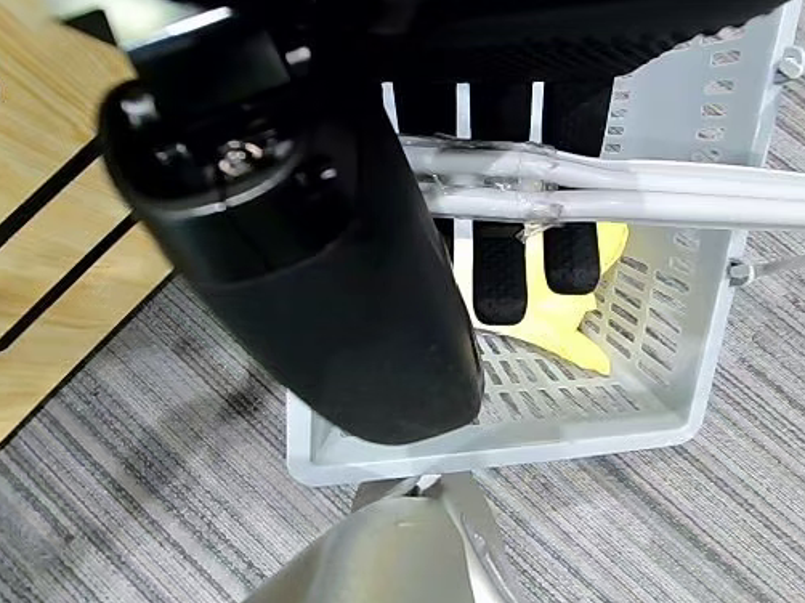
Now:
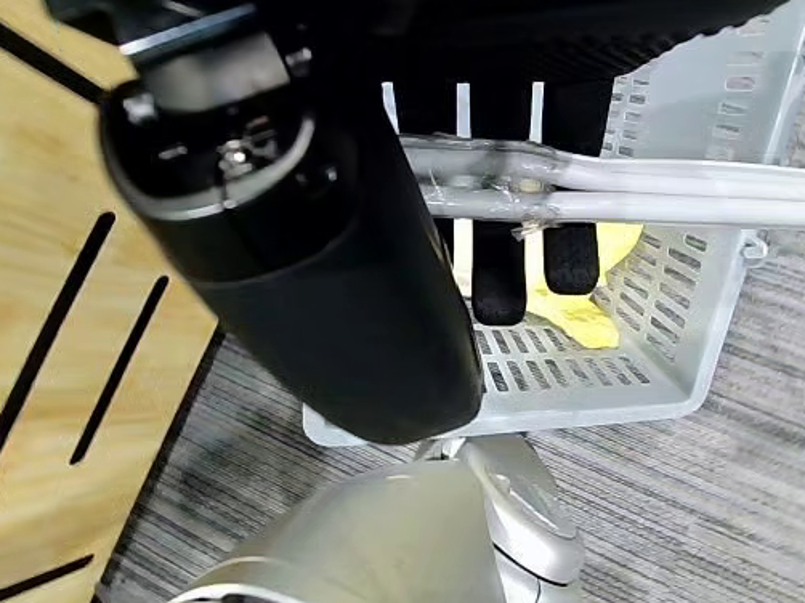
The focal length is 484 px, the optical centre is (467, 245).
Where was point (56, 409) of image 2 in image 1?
[13, 294]
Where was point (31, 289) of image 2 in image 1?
[36, 167]
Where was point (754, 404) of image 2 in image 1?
[692, 512]
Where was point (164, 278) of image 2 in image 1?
hidden
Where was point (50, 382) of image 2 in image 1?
[18, 265]
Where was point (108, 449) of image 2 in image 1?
[48, 346]
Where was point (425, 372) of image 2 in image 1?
on the gripper
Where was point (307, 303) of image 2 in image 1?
on the gripper
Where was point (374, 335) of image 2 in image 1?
on the gripper
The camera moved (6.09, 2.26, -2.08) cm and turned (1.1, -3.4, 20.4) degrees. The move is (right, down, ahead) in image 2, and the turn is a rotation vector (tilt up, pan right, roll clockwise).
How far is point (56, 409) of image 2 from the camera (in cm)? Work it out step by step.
Same point in image 1: (13, 294)
Lens distortion: small
With the camera's turn undone = (13, 294) rotated by (-1.1, 3.4, -20.4) degrees = (106, 444)
Parallax in x = 106 - 56 = 50 px
Pixels from centre = 106 - 467 = -361 px
Depth = (focal length * move right - pixels from centre * move ahead) / parallax = (484 * 6.09 - (-361) * (-2.08)) / 50 = (2947.56 - 750.88) / 50 = 2196.68 / 50 = 43.9 cm
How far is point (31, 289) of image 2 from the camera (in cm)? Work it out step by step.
Same point in image 1: (36, 167)
Lens distortion: small
With the camera's turn undone = (36, 167) rotated by (-1.1, 3.4, -20.4) degrees = (86, 322)
Parallax in x = 86 - 31 = 55 px
Pixels from centre = 86 - 467 = -381 px
Depth = (focal length * move right - pixels from centre * move ahead) / parallax = (484 * 6.09 - (-381) * (-2.08)) / 55 = (2947.56 - 792.48) / 55 = 2155.08 / 55 = 39.2 cm
